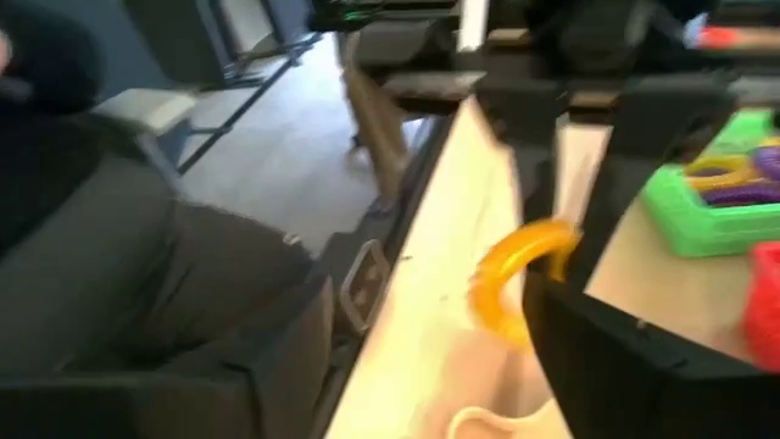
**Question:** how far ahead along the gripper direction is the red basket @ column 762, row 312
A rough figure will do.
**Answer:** Roughly 7 cm.

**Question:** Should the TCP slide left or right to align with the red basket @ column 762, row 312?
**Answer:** right

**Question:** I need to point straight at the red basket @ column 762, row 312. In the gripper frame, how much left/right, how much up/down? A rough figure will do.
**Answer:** Right 17 cm / down 5 cm.

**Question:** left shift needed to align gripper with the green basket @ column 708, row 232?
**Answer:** No

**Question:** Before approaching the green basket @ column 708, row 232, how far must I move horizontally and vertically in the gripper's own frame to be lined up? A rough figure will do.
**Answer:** Right 17 cm / down 3 cm.

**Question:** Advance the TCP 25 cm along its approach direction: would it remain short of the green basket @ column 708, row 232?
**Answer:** No

